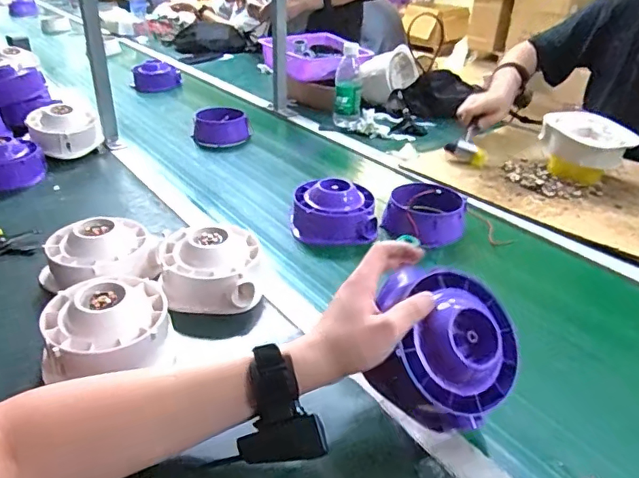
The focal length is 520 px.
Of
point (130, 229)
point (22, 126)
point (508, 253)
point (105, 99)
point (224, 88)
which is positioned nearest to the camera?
point (130, 229)

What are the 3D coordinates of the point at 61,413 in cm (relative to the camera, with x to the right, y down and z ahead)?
(-20.0, 13.6, 38.5)

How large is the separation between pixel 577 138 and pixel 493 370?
26.13 inches

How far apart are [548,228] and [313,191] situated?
379mm

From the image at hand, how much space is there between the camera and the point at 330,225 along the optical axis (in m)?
0.81

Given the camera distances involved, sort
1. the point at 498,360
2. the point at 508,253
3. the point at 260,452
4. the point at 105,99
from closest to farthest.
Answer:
the point at 260,452 → the point at 498,360 → the point at 508,253 → the point at 105,99

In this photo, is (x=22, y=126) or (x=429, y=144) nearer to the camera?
(x=22, y=126)

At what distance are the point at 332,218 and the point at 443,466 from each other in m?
0.42

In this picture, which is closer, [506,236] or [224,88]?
[506,236]

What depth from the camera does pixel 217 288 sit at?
2.026 feet

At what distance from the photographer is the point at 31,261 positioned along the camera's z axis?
2.211ft

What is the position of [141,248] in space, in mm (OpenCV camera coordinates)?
(-231, 12, 651)

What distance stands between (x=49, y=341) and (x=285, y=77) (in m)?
1.02

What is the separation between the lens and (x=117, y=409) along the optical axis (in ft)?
1.30

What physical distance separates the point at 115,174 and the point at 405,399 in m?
0.72

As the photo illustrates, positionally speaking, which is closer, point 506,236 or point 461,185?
point 506,236

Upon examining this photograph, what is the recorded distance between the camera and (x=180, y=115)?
1320 millimetres

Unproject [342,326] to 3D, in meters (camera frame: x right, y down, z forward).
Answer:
(0.019, 0.074, 0.441)

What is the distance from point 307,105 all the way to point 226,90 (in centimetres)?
28.6

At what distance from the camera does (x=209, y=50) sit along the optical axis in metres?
1.90

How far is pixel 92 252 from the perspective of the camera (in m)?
0.62

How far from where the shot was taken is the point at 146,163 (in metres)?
1.02

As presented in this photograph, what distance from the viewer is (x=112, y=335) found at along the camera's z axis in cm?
50.1
